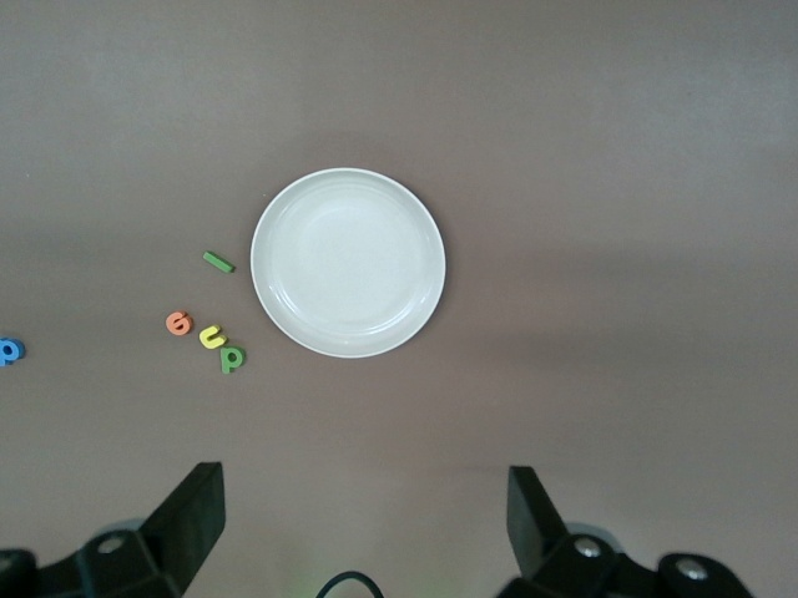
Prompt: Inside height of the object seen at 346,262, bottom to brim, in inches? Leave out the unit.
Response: 0.8

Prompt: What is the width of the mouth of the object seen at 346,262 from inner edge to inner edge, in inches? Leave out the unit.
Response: 7.4

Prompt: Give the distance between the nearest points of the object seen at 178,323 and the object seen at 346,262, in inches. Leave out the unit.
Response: 3.7

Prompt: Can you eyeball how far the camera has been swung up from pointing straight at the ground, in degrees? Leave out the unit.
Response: 17

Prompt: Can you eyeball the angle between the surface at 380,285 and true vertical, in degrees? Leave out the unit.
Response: 89

